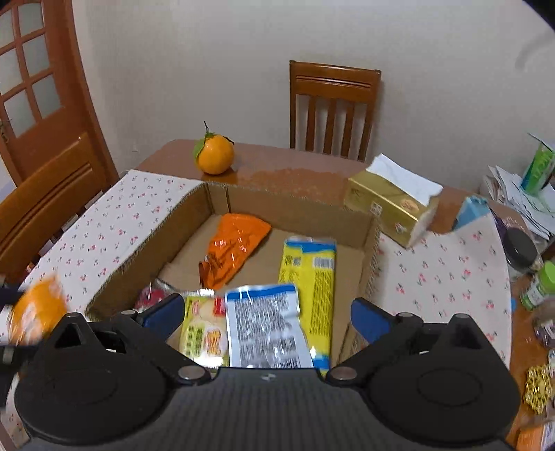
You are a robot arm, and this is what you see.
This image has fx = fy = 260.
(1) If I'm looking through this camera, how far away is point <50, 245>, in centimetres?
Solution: 45.6 cm
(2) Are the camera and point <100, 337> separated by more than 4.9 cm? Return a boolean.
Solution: true
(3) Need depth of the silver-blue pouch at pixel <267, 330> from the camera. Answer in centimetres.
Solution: 24.0 cm
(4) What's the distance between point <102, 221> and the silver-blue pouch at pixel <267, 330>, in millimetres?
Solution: 394 mm
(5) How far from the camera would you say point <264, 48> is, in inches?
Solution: 37.0 in
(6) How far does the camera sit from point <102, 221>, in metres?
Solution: 0.431 m
